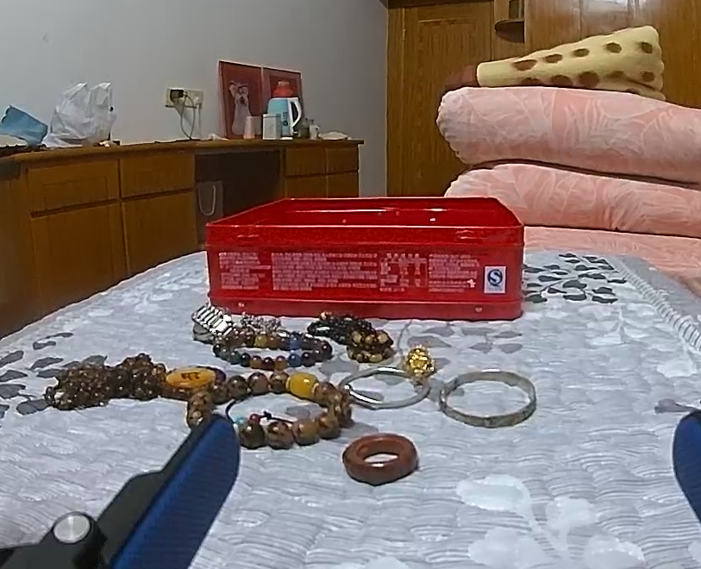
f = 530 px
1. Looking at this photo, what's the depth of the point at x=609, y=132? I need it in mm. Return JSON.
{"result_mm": 972}
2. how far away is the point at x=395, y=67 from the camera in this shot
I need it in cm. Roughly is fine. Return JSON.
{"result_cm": 415}
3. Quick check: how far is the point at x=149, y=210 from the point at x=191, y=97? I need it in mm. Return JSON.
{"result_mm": 932}
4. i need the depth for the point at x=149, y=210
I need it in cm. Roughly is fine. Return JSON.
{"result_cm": 187}
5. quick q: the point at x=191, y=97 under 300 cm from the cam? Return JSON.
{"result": true}
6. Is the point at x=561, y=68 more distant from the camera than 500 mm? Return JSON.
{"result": true}
